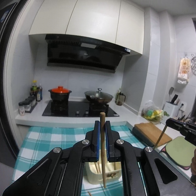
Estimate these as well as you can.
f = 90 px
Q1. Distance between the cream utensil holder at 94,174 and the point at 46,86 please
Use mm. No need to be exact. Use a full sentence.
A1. The real-world distance between the cream utensil holder at 94,174 and the point at 46,86 is approximately 1124 millimeters.

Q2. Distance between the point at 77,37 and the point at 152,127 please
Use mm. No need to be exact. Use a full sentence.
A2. The real-world distance between the point at 77,37 and the point at 152,127 is approximately 1051 millimeters.

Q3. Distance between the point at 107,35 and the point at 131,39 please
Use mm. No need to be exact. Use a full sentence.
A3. The real-world distance between the point at 107,35 and the point at 131,39 is approximately 293 millimeters.

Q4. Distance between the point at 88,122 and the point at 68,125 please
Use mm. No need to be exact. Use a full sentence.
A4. The real-world distance between the point at 88,122 and the point at 68,125 is approximately 171 millimeters.

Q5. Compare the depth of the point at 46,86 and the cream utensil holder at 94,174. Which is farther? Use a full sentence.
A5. Of the point at 46,86 and the cream utensil holder at 94,174, the one sitting further away is the point at 46,86.

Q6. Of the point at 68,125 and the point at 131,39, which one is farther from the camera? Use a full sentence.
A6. Looking at the point at 131,39 and the point at 68,125, the one further back is the point at 131,39.

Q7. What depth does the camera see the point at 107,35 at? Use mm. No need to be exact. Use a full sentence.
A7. From the lens, the point at 107,35 is about 761 millimeters away.

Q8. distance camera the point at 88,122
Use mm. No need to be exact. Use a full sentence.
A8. The distance from the camera to the point at 88,122 comes out to 735 millimeters.

